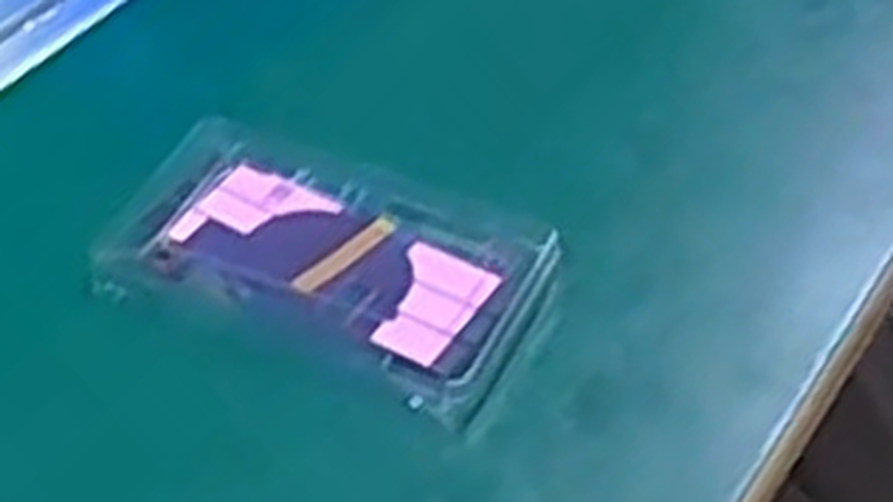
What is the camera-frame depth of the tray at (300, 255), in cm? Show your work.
Edge pixels: (149, 183), (522, 340)
True size across the line of sight ~ 12.6 cm
Apparent size = sqrt((522 - 149)**2 + (340 - 183)**2) = 405 px
Focal length ~ 1660 px
Distance = focal length * true size / apparent size = 1660 * 12.6 / 405 = 51.6 cm
